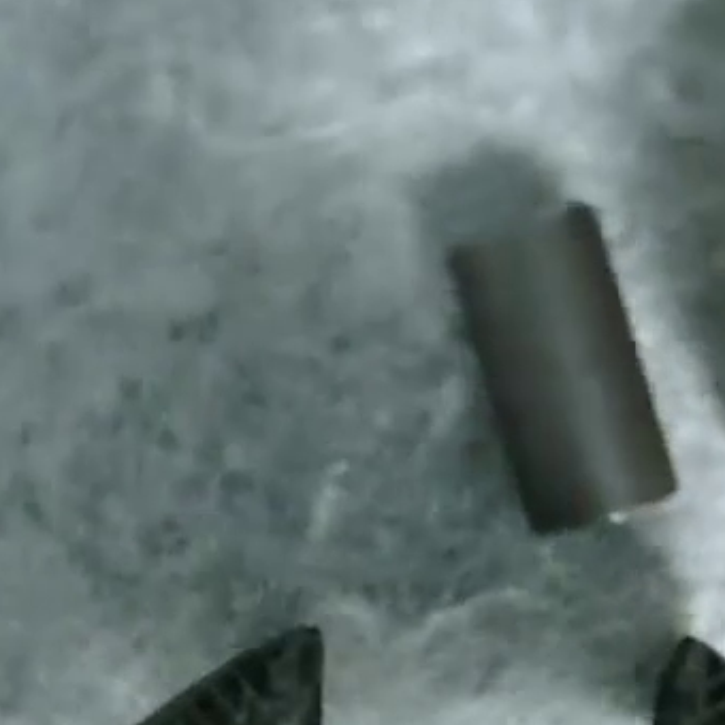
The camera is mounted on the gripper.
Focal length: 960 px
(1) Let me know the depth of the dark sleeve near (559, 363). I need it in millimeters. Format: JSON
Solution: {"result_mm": 107}
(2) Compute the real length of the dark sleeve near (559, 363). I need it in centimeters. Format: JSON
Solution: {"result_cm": 3.3}
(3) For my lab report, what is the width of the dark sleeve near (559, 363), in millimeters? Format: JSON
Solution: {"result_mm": 17}
